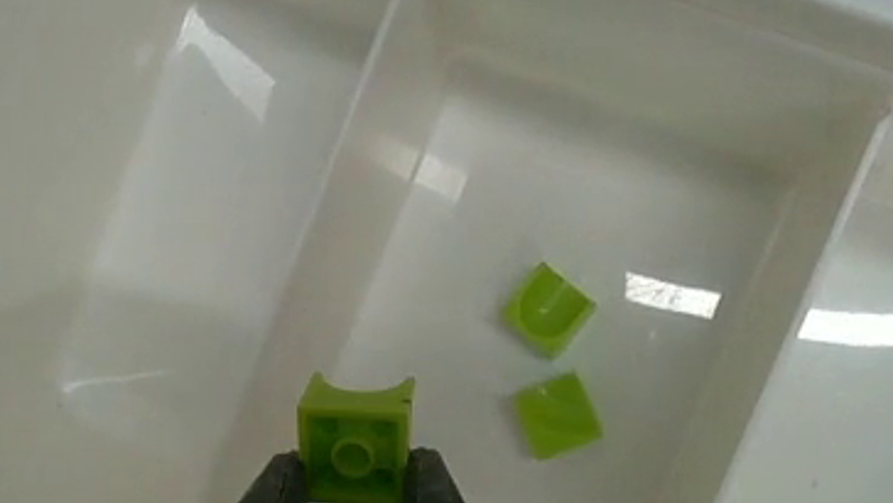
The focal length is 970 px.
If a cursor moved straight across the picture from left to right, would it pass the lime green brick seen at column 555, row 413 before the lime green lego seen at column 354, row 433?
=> No.
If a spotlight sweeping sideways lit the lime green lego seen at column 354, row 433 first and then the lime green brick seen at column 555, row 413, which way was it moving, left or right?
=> Right.
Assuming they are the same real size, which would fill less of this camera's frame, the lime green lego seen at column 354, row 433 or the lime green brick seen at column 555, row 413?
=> The lime green brick.
